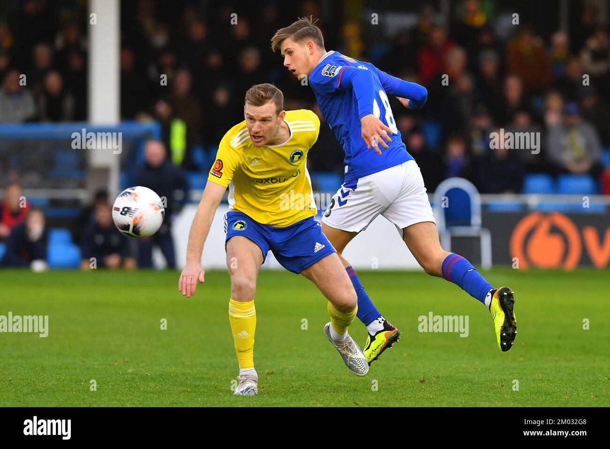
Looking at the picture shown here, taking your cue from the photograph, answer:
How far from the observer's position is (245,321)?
5832 mm

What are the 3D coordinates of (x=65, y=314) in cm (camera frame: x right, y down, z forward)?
(-237, 89, 980)

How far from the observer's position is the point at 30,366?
263 inches

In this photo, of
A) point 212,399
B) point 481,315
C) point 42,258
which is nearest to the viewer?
point 212,399

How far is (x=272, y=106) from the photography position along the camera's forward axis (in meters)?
5.72

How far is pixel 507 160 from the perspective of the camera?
16.9 metres

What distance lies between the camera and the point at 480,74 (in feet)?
61.8

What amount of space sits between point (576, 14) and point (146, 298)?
1439 cm

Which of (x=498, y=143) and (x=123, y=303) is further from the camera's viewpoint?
(x=498, y=143)

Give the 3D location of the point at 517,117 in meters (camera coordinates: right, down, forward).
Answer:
(3.83, -1.93, 17.81)

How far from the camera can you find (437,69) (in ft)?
61.1

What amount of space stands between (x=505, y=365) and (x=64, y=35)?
1416 cm

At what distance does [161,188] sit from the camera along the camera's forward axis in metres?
14.6

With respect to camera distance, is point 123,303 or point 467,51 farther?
point 467,51

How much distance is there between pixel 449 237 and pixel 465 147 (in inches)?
116

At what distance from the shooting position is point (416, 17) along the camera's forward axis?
72.4 feet

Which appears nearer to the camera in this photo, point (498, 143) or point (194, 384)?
point (194, 384)

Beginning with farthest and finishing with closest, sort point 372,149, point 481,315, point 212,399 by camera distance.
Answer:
1. point 481,315
2. point 372,149
3. point 212,399

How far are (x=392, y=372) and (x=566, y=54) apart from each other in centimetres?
1532

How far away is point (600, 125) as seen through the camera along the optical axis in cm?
1909

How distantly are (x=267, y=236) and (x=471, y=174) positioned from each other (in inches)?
443

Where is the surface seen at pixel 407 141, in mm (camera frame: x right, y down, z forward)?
(1736, -1417, 16844)

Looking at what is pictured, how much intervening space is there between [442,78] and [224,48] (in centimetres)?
403
